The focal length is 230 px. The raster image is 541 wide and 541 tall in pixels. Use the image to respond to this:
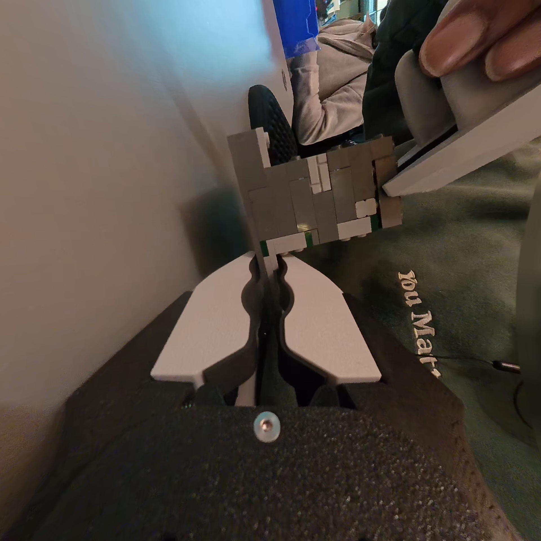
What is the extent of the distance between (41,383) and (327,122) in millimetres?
935

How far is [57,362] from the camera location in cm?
7.1

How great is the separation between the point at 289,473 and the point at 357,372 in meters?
0.032

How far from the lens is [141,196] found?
0.106 meters

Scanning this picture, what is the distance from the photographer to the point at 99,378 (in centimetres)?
6.2

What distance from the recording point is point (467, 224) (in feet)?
0.751

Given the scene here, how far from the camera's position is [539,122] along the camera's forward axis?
76mm

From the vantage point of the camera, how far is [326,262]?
0.246 m

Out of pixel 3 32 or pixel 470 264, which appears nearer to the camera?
pixel 3 32

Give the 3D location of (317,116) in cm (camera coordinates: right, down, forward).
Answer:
(15.5, -50.7, 74.7)

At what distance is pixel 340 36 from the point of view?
0.766 m

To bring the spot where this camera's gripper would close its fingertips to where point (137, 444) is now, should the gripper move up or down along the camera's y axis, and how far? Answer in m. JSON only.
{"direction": "down", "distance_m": 0.044}

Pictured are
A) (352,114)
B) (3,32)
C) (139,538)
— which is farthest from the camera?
(352,114)

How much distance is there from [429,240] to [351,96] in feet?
2.521

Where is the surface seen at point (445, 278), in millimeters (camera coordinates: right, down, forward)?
(165, 7, 215)

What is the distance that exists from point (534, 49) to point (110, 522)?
166 mm

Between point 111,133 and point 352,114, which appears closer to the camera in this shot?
point 111,133

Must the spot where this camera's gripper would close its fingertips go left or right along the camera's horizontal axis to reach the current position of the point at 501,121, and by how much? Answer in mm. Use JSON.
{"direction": "right", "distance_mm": 82}

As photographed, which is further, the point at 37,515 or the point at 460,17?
the point at 460,17

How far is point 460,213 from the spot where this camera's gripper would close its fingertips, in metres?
0.223

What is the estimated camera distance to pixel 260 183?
0.106 meters

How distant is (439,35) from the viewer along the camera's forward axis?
0.082m

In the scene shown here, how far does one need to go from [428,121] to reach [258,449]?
15.9 centimetres

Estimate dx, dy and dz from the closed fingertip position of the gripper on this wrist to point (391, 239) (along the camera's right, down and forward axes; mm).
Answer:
(131, -24, 99)

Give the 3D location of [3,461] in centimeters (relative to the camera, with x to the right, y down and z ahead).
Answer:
(-6.9, 4.9, 5.8)

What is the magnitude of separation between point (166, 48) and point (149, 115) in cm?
5.3

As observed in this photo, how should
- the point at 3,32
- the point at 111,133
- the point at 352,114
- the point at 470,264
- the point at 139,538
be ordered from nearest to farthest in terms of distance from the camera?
the point at 139,538 < the point at 3,32 < the point at 111,133 < the point at 470,264 < the point at 352,114
